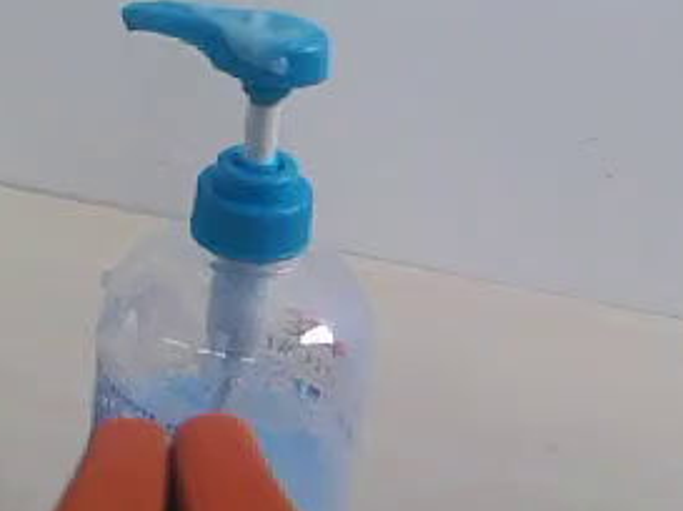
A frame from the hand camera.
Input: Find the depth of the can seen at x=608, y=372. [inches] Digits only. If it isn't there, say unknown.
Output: unknown
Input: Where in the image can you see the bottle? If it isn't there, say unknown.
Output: x=231, y=334
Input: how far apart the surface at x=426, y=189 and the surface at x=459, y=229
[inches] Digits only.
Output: 1.2
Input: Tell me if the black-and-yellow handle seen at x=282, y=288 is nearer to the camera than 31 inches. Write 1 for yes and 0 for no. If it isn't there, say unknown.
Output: unknown
